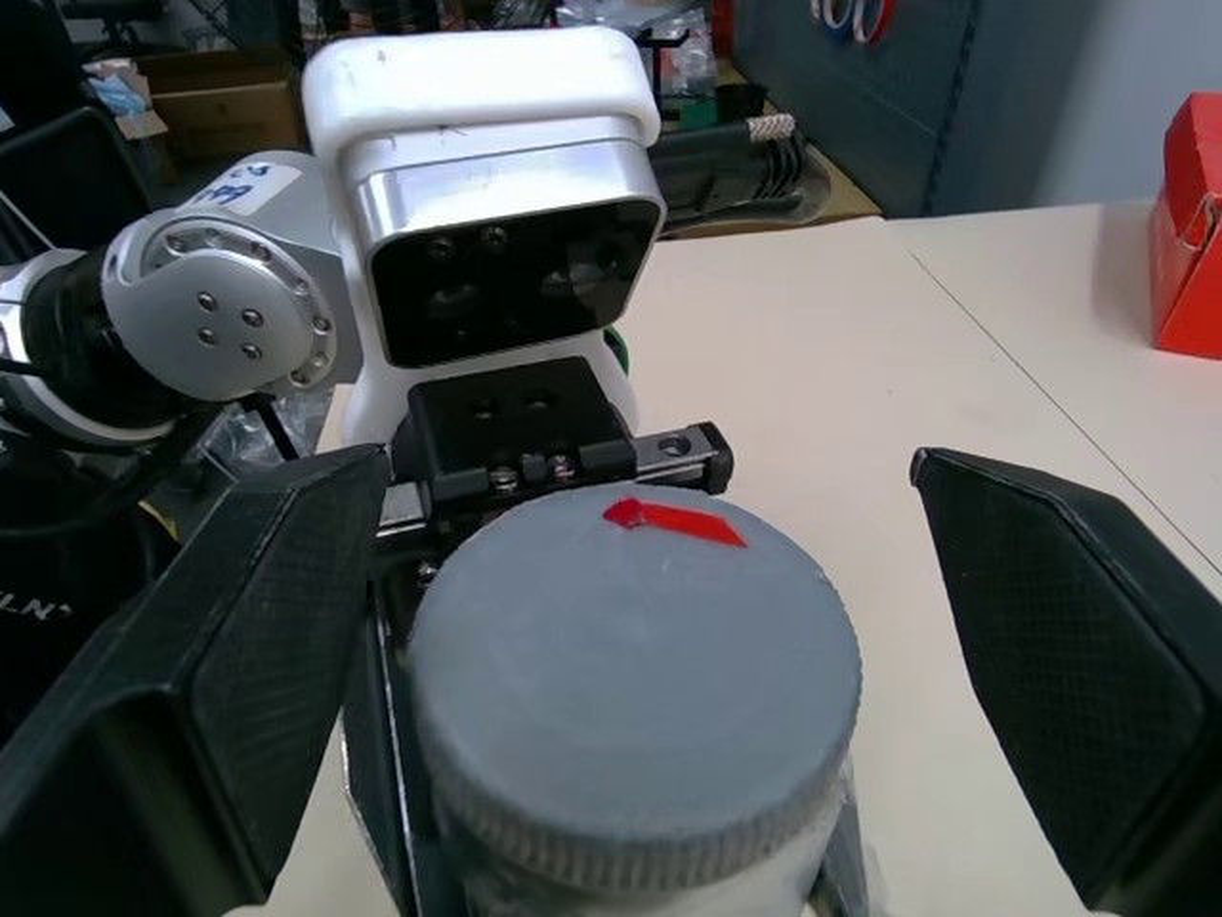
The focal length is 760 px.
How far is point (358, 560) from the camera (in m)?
0.083
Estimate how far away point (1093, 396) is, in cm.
41.4
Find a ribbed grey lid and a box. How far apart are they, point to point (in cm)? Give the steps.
Ribbed grey lid: at (638, 696), depth ≈ 7.1 cm
Box: at (1186, 234), depth ≈ 43.9 cm
Gap across the image ≈ 36.7 cm
Depth gap = 43.9 - 7.1 = 36.8 cm
Distance = sqrt(gap across the image^2 + depth gap^2) = sqrt(36.7^2 + 36.8^2) = 52.0 cm
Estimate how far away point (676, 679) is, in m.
0.073
